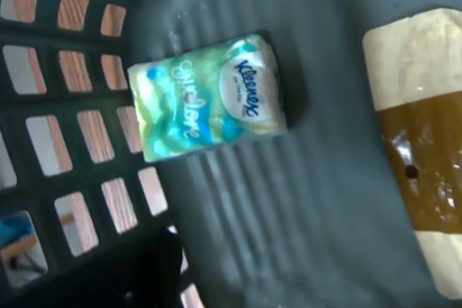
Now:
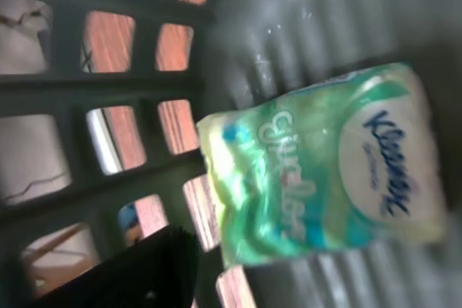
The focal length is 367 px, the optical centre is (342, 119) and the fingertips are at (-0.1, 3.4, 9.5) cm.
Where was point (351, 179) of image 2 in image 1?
[226, 96]
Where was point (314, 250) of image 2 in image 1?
[204, 144]
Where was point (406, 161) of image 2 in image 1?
[257, 86]
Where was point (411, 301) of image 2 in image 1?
[269, 189]
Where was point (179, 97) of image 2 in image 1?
[113, 53]
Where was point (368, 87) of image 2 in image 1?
[236, 46]
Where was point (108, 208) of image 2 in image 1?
[69, 112]
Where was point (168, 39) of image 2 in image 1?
[109, 14]
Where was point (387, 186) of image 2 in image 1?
[246, 100]
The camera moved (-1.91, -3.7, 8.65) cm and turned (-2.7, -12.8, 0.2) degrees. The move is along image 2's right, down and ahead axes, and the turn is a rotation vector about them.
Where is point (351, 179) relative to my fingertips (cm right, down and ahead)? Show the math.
In image 1: (226, 96)
Lens distortion: small
With the camera's turn undone = (226, 96) rotated by (2.7, 12.8, -0.2) degrees = (311, 80)
Shift in y = 80 - 179 = -99 px
Pixels from centre = 80 - 119 = -39 px
Depth = (focal length * move down - pixels from centre * move ahead) / shift = (367 * (-3.7) - (-39) * 8.65) / (-99) = (-1357.9 - (-337.35)) / (-99) = -1020.55 / (-99) = 10.3 cm
Right of the camera = (x - centre x) * depth / focal length = (351 - 342) * 10.3 / 367 = 0.3 cm
Down from the camera = (y - centre y) * depth / focal length = (179 - 119) * 10.3 / 367 = 1.7 cm
Offset = (right, down, depth) - fingertips = (0.3, 1.7, 10.3) - (-0.1, 3.4, 9.5) = (0.4, -1.7, 0.8) cm
Between the fingers? maybe
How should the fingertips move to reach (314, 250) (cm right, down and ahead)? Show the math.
In image 1: (204, 144)
Lens distortion: small
With the camera's turn undone = (204, 144) rotated by (2.7, 12.8, -0.2) degrees = (292, 126)
Shift in y = 126 - 250 = -124 px
Pixels from centre = 126 - 119 = 7 px
Depth = (focal length * move down - pixels from centre * move ahead) / shift = (367 * (-3.7) - 7 * 8.65) / (-124) = (-1357.9 - 60.55) / (-124) = -1418.45 / (-124) = 11.4 cm
Right of the camera = (x - centre x) * depth / focal length = (314 - 342) * 11.4 / 367 = -0.9 cm
Down from the camera = (y - centre y) * depth / focal length = (250 - 119) * 11.4 / 367 = 4.1 cm
Offset = (right, down, depth) - fingertips = (-0.9, 4.1, 11.4) - (-0.1, 3.4, 9.5) = (-0.8, 0.7, 1.9) cm
Between the fingers? maybe
